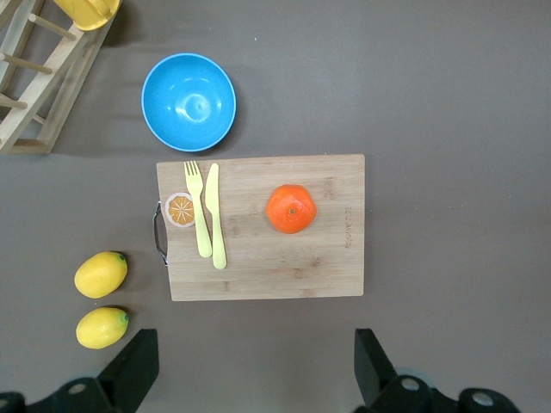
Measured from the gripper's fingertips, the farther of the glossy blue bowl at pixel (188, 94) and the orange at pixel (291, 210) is the glossy blue bowl.
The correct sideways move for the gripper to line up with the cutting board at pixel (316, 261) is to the right.
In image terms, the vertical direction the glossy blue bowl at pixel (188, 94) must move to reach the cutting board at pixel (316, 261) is down.
